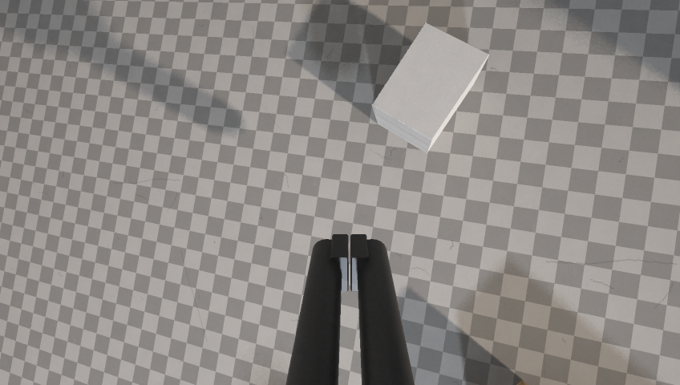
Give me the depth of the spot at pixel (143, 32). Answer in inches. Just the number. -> 8.7
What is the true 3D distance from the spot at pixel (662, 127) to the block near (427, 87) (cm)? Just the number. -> 12.1
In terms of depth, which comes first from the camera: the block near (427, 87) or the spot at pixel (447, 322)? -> block near (427, 87)
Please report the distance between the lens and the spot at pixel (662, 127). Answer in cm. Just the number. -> 15.1
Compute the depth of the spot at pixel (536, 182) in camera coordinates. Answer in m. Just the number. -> 0.161
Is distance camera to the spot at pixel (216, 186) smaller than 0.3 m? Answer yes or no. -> Yes
